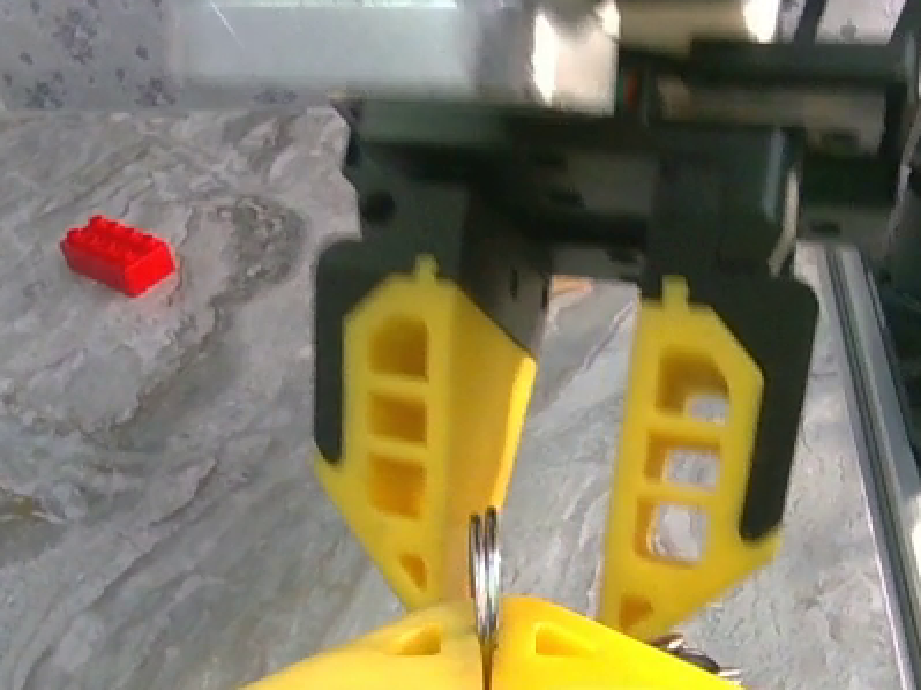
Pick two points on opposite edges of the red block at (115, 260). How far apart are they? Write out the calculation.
Real span ≈ 3.4 cm
Edges: (105, 285), (129, 230)
Span in the image = √((129 − 105)² + (285 − 230)²) = 60 px
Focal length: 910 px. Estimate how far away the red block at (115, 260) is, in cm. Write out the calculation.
Depth = focal length × real span / span in the image = 910 × 3.4 / 60 = 51.6 cm
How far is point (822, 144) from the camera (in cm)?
14.2
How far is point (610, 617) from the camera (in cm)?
14.1
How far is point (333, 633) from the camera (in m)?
0.324
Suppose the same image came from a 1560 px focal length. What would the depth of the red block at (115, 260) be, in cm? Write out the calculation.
Depth = focal length × real span / span in the image = 1560 × 3.4 / 60 = 88.4 cm
